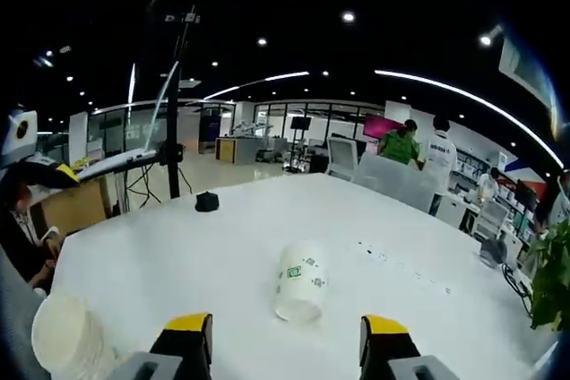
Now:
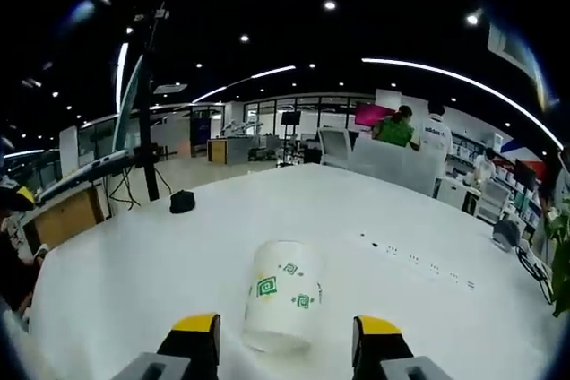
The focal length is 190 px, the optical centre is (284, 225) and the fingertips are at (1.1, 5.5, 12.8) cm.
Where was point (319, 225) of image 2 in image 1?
[326, 232]
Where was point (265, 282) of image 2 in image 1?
[293, 269]
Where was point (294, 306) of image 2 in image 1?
[313, 285]
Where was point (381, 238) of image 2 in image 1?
[376, 247]
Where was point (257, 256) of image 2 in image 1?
[285, 252]
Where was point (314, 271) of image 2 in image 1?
[325, 264]
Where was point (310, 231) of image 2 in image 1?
[319, 237]
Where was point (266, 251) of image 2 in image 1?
[294, 248]
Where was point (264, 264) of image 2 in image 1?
[292, 257]
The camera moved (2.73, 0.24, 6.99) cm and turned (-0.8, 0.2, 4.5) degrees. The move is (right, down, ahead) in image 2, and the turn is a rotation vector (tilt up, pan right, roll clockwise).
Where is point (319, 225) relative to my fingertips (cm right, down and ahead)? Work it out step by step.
In image 1: (326, 232)
Lens distortion: small
Corrected for the turn = (326, 232) rotated by (0.8, -0.2, -4.5) degrees = (326, 226)
Disparity in x = 326 - 319 = 7 px, too small to triangulate
Depth by eye ≈ 34.8 cm
Right of the camera = (x - centre x) × depth / focal length = (319 - 284) × 34.8 / 190 = 6.4 cm
Down from the camera = (y - centre y) × depth / focal length = (225 - 225) × 34.8 / 190 = 0.0 cm
Offset = (right, down, depth) - fingertips = (6.4, 0.0, 34.8) - (1.1, 5.5, 12.8) = (5.3, -5.5, 22.0) cm
Between the fingers? no
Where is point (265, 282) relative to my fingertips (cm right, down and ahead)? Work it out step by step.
In image 1: (293, 269)
Lens distortion: small
Corrected for the turn = (293, 269) rotated by (0.8, -0.2, -4.5) degrees = (296, 265)
Disparity in x = 296 - 265 = 31 px
Pixels from centre = 296 - 284 = 12 px
Depth = (focal length × move right - pixels from centre × move ahead) / disparity = (190 × 2.73 - 12 × 6.99) / 31 = (518.7 - 83.88) / 31 = 434.82 / 31 = 14.0 cm
Right of the camera ≈ -1.5 cm
Down from the camera ≈ 4.4 cm
Offset = (right, down, depth) - fingertips = (-1.5, 4.4, 14.0) - (1.1, 5.5, 12.8) = (-2.6, -1.1, 1.2) cm
Between the fingers? maybe
